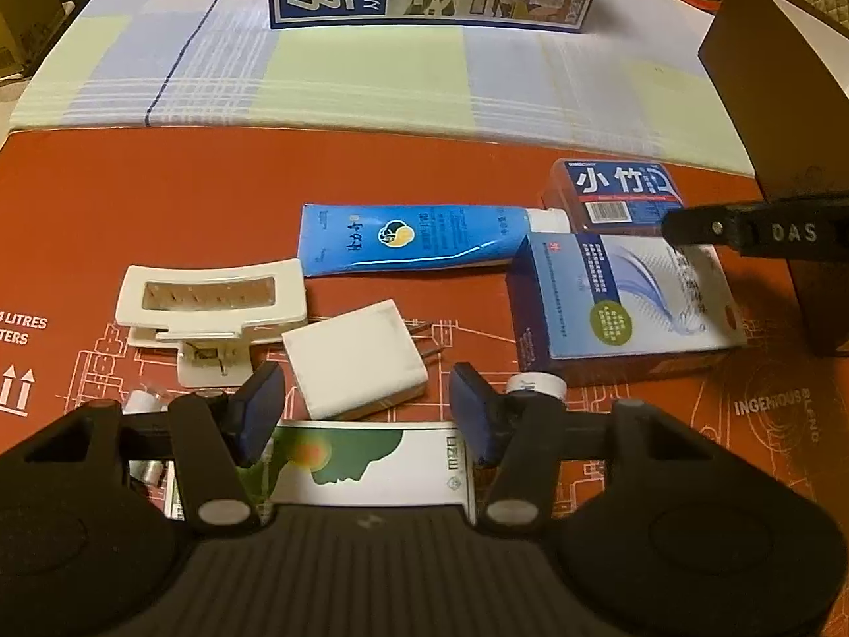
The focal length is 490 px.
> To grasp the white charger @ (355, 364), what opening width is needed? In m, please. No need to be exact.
0.05
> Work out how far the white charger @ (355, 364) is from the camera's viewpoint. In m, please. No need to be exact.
0.19
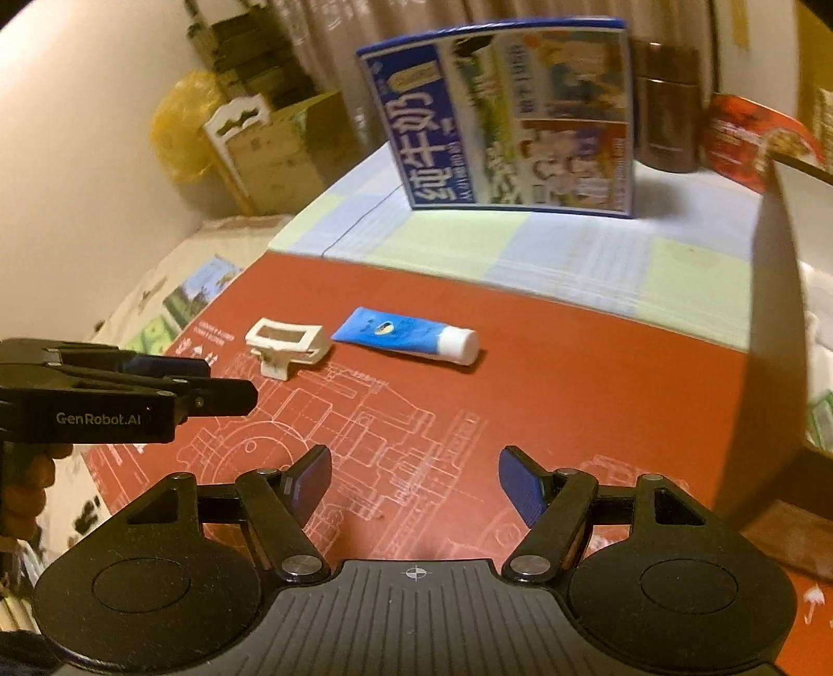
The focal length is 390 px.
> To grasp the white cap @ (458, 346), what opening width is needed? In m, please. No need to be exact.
0.03
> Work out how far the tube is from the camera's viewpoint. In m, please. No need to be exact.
0.31
